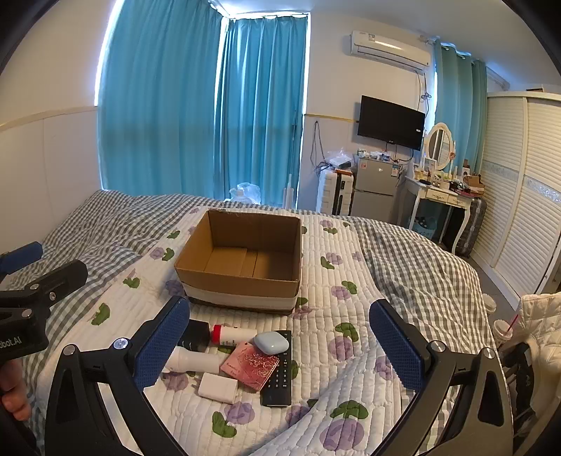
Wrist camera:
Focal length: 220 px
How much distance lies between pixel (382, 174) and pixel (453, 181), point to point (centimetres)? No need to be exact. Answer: approx. 90 centimetres
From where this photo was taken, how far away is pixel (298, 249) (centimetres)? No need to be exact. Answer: approx. 42 centimetres
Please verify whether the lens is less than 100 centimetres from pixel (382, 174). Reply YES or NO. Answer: NO
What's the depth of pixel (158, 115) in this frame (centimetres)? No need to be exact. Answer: approx. 114 centimetres
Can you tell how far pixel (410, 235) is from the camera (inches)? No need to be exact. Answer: approx. 26 inches
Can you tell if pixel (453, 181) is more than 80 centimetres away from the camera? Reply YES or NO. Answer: YES
